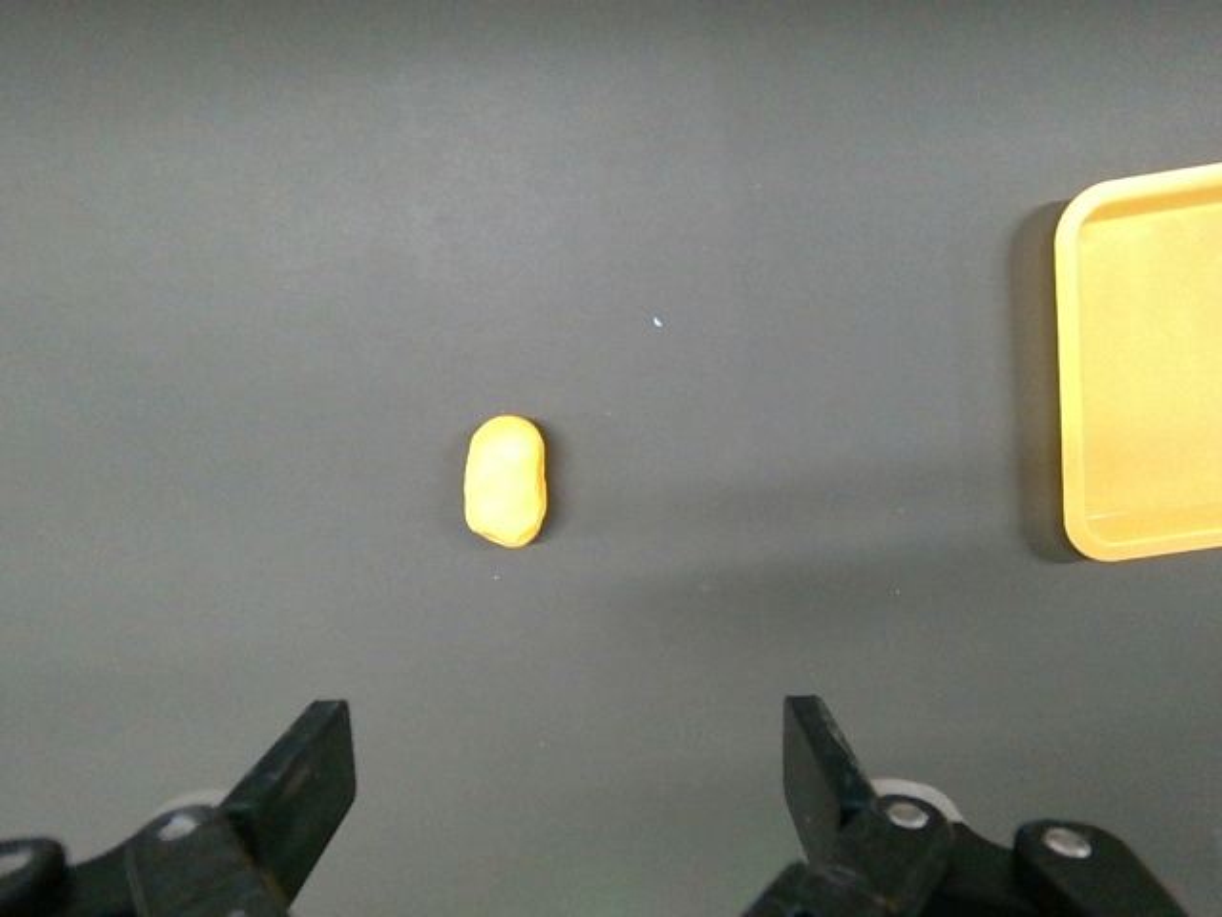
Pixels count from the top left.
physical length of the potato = 9.1 centimeters
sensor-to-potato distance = 49.6 centimeters
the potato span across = 5.8 centimeters
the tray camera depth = 51.8 centimeters
